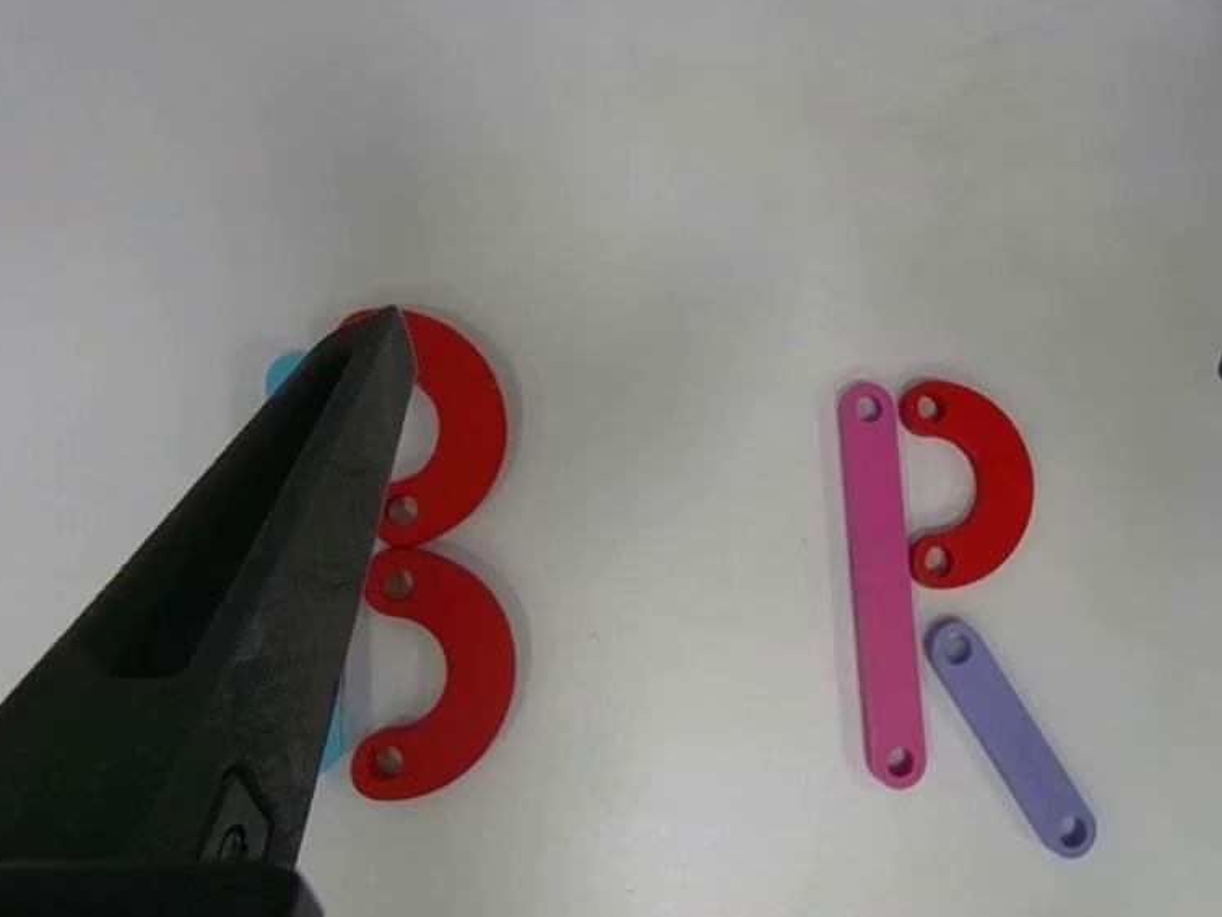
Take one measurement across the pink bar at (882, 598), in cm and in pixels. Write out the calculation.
Real size ≈ 13.2 cm
Endpoints: (865, 382), (898, 788)
Apparent size = √((898 - 865)² + (788 - 382)²) = 407 px
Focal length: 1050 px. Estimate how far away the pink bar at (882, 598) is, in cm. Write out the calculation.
Distance from the camera = focal length · real size / apparent size = 1050 · 13.2 / 407 = 34.1 cm
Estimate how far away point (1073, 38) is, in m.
0.39
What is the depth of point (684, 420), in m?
0.34
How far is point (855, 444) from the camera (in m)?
0.35
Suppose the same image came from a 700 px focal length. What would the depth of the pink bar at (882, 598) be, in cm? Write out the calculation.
Distance from the camera = focal length · real size / apparent size = 700 · 13.2 / 407 = 22.7 cm
